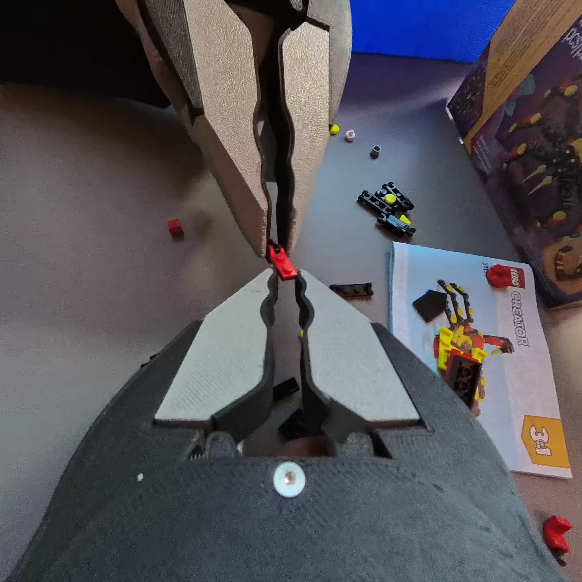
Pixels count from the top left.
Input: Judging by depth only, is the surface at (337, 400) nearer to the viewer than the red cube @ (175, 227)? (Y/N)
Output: Y
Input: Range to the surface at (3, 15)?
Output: Depth: 16.1 centimeters.
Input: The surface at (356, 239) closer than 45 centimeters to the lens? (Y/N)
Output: Y
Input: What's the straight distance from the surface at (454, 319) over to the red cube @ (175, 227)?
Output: Roughly 19.4 centimeters in a straight line.
